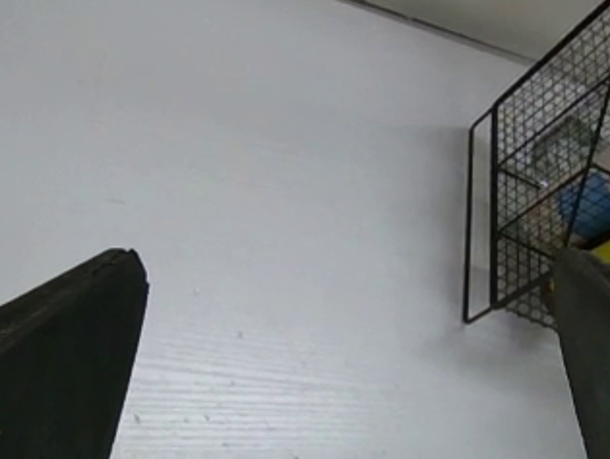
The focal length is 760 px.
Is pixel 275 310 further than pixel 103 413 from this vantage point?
Yes

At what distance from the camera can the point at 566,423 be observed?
2.031ft

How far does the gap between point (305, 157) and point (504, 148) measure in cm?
23.0

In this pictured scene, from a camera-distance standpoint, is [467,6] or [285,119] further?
[467,6]

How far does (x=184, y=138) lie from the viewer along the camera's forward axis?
57.6 centimetres

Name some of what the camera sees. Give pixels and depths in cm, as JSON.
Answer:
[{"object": "basket", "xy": [498, 190], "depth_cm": 70.0}]

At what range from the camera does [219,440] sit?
483mm

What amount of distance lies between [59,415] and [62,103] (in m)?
0.46

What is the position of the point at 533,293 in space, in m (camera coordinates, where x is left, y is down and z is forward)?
(-0.201, 0.056, 0.654)

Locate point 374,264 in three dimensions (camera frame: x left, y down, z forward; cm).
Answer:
(-5.6, 2.7, 60.5)

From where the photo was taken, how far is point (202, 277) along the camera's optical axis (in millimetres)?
529

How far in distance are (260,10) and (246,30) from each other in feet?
0.11

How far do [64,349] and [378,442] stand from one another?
443mm

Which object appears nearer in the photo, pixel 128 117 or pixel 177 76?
pixel 128 117

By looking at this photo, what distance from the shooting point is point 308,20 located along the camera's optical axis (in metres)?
0.70

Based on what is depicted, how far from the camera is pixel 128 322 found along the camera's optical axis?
145 mm

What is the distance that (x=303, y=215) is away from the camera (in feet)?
1.95

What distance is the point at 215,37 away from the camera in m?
0.64
